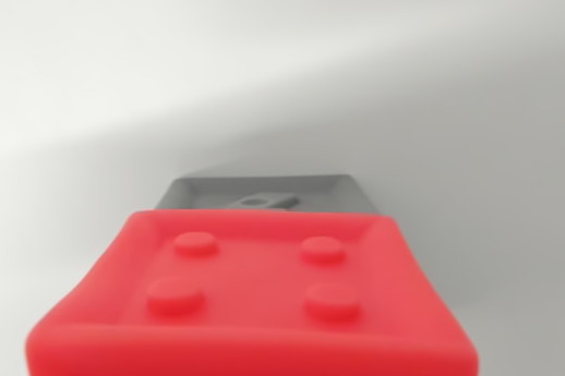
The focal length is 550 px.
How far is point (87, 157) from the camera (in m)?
0.161
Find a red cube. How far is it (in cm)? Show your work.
Pixel: (232, 346)
Edge pixels: (27, 346), (471, 346)
Apparent size = 471 - 27 = 444 px
Actual size: about 5.5 cm
Depth = focal length * actual size / apparent size = 550 * 5.5 / 444 = 6.8 cm
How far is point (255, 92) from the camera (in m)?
0.155
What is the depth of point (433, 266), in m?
0.170
